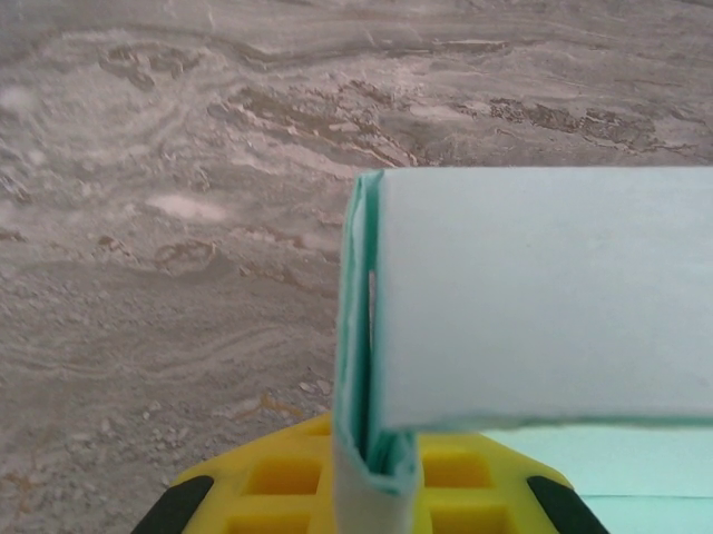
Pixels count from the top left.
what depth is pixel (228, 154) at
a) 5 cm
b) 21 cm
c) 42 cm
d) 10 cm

b

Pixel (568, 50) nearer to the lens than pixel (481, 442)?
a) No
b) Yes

a

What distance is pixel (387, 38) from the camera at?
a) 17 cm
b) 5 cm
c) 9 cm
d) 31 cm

d

